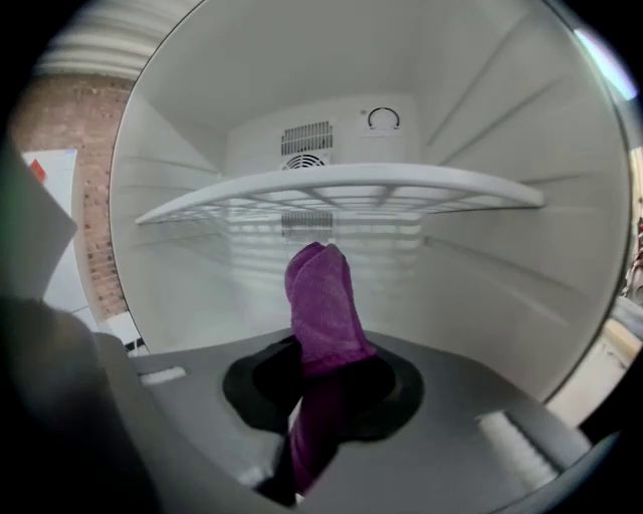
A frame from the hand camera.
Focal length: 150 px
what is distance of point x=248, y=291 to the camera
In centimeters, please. About 28.6 cm
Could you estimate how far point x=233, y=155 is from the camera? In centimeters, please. About 22.7 cm
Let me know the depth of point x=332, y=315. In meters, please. About 0.083 m
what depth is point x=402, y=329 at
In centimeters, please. About 19.4 cm
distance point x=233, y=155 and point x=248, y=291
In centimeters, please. About 26.7 cm
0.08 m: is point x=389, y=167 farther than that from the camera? No
